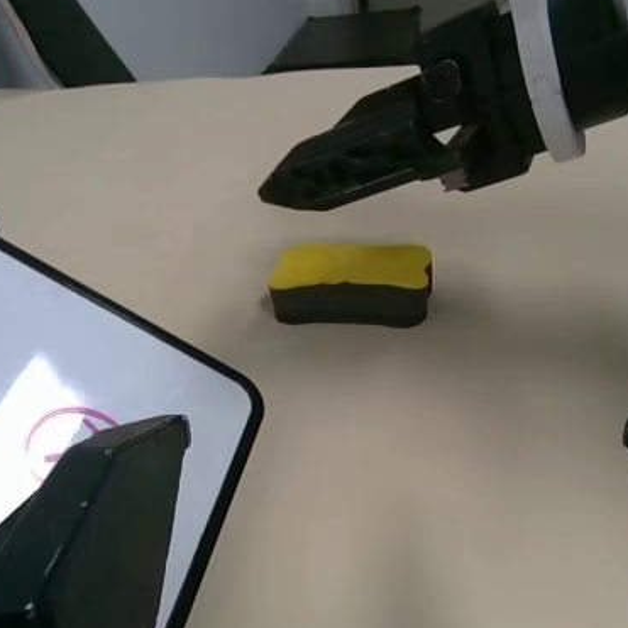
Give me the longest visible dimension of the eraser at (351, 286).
That's around 7.3 centimeters.

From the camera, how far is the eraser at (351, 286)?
It's about 29.1 centimeters away.

